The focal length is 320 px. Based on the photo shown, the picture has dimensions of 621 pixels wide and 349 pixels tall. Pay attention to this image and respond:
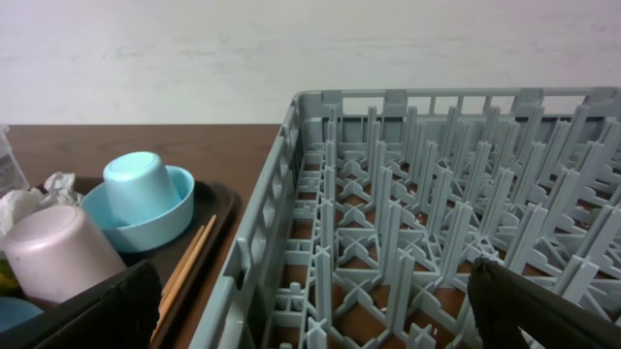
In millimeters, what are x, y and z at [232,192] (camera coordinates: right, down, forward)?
(-98, 25, 410)

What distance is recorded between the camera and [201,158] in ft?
1.663

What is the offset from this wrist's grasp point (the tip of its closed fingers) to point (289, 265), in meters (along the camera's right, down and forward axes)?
(-0.017, 0.055, 0.212)

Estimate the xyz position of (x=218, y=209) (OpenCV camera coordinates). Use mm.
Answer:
(-108, 44, 381)

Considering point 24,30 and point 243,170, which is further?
point 24,30

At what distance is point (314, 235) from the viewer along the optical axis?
335 millimetres

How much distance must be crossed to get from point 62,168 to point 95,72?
203 millimetres

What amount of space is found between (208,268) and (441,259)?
0.224 m

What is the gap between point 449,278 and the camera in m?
0.270

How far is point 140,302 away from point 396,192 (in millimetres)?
348

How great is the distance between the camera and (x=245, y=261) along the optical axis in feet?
0.685

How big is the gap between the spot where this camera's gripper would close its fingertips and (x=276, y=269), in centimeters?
18.3

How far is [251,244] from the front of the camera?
22.4cm

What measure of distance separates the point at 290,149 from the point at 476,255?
0.218 metres

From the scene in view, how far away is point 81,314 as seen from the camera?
0.065m

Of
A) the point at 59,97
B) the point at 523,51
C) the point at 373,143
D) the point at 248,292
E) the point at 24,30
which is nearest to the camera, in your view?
the point at 248,292

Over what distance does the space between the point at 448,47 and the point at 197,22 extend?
414 mm

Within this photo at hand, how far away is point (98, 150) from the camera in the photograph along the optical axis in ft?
1.802

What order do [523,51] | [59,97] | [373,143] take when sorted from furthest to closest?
[59,97], [523,51], [373,143]

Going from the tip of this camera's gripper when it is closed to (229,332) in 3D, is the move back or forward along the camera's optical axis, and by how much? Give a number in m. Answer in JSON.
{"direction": "forward", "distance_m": 0.082}

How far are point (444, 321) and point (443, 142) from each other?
26.8 centimetres

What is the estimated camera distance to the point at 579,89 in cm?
41.1

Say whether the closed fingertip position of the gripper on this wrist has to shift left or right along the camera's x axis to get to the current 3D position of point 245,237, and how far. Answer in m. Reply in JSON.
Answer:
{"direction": "left", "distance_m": 0.041}

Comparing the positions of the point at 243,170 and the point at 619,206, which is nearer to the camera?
the point at 619,206

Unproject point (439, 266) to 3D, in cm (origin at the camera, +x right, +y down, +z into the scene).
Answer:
(11.6, 8.2, 27.8)

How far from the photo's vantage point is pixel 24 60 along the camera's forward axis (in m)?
0.590

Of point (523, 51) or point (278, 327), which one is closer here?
point (278, 327)
